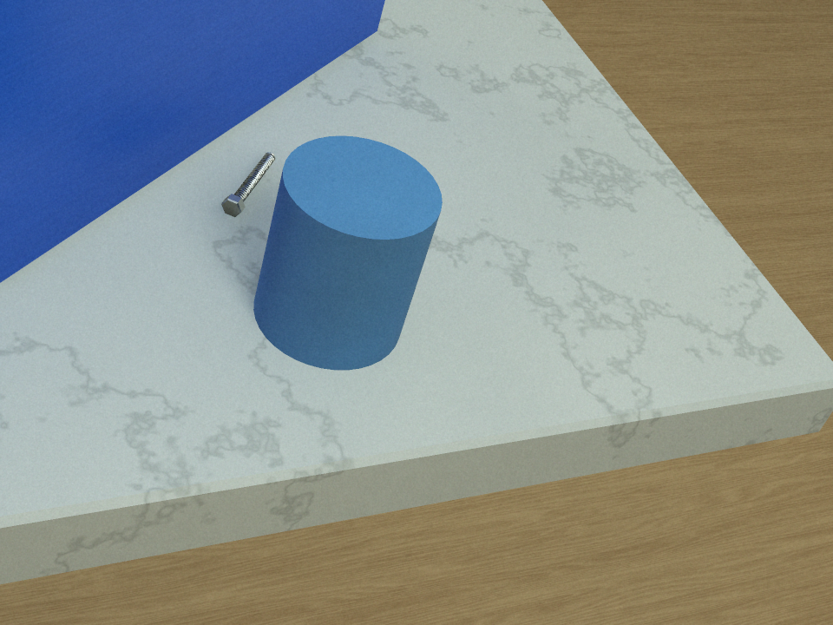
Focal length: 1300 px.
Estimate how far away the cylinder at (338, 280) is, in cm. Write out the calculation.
Physical span ≈ 6.7 cm
Endpoints: (317, 366), (374, 140)
Span in pixels = √((374 − 317)² + (366 − 140)²) = 233 px
Depth = focal length × physical span ÷ span in pixels = 1300 × 6.7 ÷ 233 = 37.4 cm
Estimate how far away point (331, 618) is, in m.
1.099
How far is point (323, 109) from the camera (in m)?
0.474
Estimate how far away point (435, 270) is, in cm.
42.3
